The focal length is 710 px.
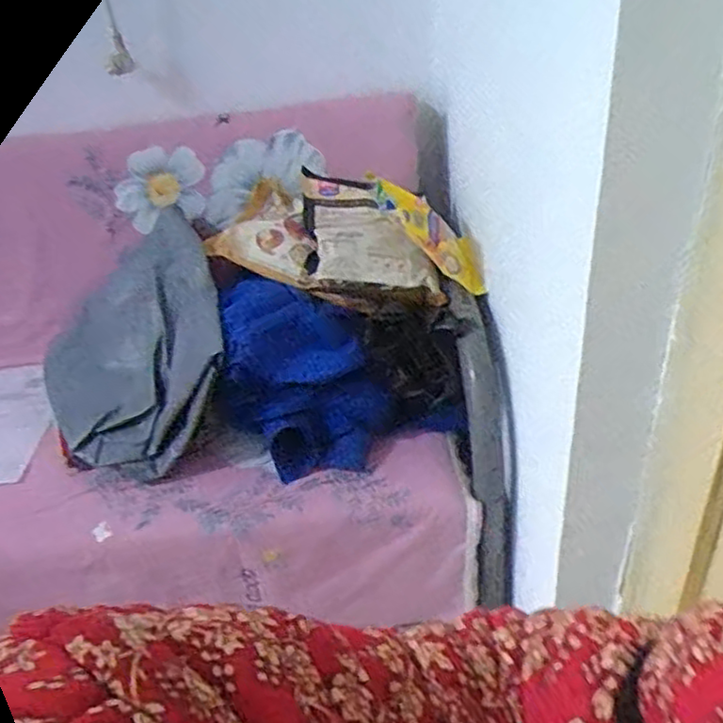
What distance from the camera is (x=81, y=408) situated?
119.7cm

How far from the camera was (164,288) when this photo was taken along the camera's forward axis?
124.6 cm

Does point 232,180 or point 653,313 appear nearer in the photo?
point 653,313

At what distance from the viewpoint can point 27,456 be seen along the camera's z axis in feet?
3.844

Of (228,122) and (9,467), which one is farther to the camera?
(228,122)

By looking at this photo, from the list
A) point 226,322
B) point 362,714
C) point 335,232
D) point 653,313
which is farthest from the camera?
point 335,232

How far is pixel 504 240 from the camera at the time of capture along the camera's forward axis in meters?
1.481

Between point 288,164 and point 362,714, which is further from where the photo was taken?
point 288,164

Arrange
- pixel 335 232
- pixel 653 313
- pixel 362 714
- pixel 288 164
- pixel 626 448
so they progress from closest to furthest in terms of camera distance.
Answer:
pixel 362 714 → pixel 653 313 → pixel 626 448 → pixel 335 232 → pixel 288 164

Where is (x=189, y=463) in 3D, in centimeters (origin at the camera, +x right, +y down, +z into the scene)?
(-27.0, 16.1, 111.8)

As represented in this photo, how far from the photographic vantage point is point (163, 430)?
43.74 inches

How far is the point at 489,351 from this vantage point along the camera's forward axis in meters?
1.076

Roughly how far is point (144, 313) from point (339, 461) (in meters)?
0.437

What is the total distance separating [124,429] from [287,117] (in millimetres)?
593

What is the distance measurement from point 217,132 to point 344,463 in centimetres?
65.0

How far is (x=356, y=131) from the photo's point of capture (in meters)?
1.212

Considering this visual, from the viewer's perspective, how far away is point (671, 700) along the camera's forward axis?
0.225 meters

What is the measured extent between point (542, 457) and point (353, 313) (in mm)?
364

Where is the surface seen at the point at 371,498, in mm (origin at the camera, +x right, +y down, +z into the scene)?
(15, 206, 1070)

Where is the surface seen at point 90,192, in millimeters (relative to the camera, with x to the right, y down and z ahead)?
(-495, -309, 1299)

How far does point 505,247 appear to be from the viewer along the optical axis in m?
1.484

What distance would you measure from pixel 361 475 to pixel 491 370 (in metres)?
0.256

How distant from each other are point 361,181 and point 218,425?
50.1cm
